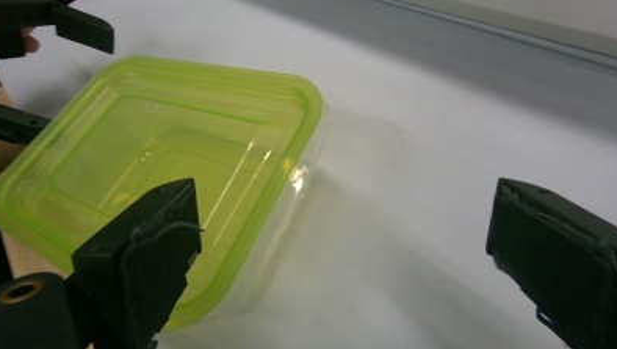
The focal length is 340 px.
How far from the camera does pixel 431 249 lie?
0.474 feet

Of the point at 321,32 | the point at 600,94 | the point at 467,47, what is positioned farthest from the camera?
the point at 321,32

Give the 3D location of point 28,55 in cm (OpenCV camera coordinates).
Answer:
(-29.0, -12.4, 35.6)

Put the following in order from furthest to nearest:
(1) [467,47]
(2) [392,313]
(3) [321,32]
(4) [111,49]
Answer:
(4) [111,49] → (3) [321,32] → (1) [467,47] → (2) [392,313]

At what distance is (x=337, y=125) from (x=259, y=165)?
5.0 centimetres

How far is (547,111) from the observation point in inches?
6.35

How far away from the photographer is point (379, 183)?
0.551ft

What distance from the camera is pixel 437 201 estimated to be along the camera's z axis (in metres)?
0.155

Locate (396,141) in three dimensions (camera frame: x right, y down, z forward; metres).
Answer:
(0.046, -0.017, 0.178)

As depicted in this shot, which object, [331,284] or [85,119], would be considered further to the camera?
[85,119]

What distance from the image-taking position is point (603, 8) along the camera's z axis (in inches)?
6.51

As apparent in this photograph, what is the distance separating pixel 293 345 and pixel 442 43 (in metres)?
0.185

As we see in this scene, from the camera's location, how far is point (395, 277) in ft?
0.469

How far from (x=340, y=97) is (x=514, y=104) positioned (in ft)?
0.303

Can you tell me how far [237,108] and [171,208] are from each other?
4.92 inches

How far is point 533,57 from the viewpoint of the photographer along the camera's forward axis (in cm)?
18.0

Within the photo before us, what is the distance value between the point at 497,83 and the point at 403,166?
0.069m

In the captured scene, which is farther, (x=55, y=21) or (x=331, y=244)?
(x=55, y=21)

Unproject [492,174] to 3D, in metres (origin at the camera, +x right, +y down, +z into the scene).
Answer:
(0.084, 0.000, 0.153)

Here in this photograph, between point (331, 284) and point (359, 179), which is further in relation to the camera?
point (359, 179)

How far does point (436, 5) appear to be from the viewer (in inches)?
8.26

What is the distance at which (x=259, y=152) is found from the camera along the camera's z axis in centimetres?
19.5

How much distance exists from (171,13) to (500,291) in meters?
0.345
